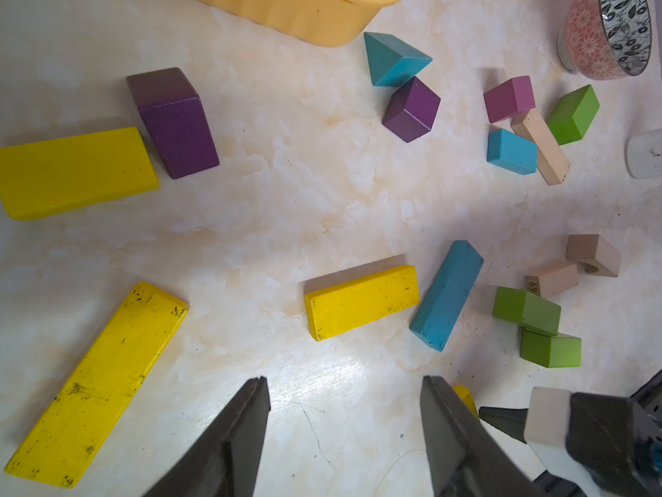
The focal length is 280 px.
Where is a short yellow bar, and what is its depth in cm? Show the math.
Pixel: (351, 304)
Edges: (356, 279), (369, 322)
Size in the image = √((369 - 356)² + (322 - 279)²) = 45 px
True size ≈ 3.1 cm
Depth = focal length × true size / size in the image = 280 × 3.1 / 45 = 19.3 cm
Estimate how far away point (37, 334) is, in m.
0.139
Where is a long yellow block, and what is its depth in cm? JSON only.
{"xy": [53, 456], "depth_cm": 13.0}
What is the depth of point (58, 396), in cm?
13.1
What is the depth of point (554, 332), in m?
0.278
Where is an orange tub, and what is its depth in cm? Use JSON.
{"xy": [326, 23], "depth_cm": 17.6}
